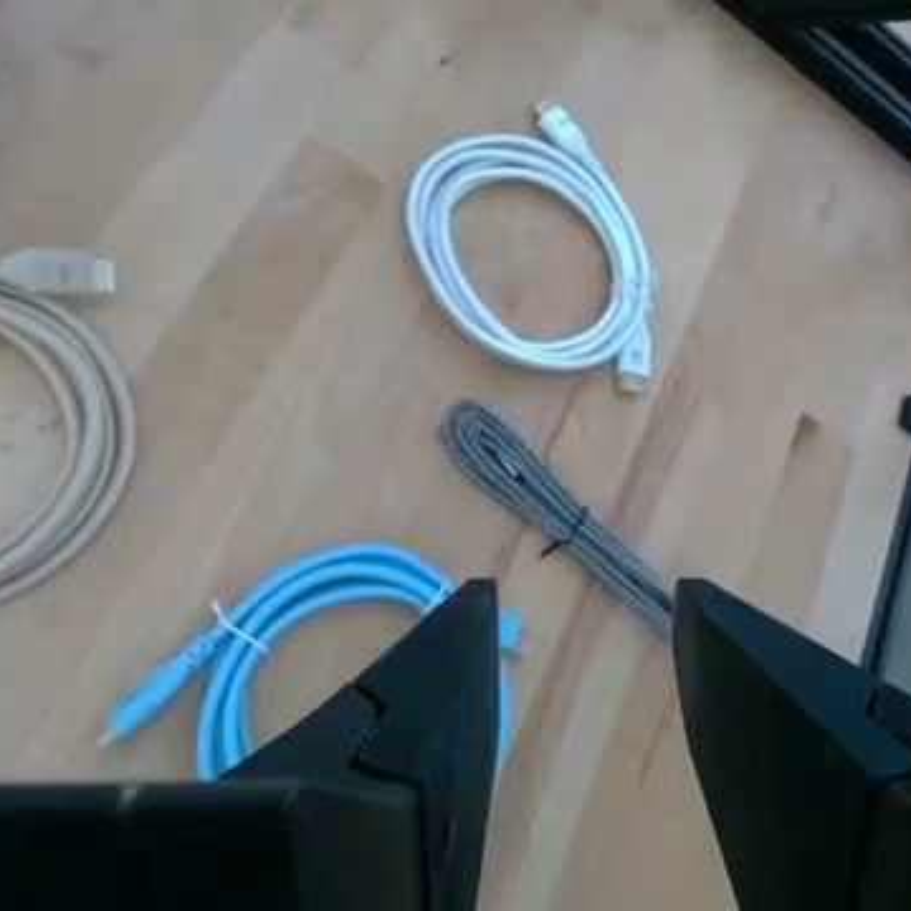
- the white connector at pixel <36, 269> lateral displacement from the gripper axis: Left by 0.206 m
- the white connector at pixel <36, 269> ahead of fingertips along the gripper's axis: 0.248 m
